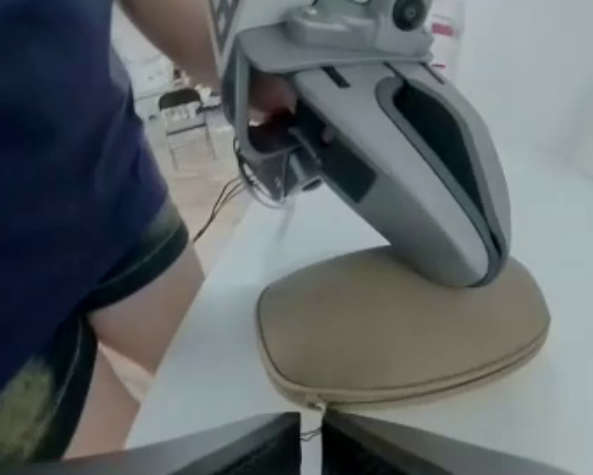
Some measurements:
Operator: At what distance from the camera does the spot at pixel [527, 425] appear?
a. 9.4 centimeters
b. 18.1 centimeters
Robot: a
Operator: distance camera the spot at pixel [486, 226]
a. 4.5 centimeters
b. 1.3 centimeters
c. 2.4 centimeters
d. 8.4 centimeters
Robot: d
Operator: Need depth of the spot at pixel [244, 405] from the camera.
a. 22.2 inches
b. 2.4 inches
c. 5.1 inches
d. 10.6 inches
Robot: c
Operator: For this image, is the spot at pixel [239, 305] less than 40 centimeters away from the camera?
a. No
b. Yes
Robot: b
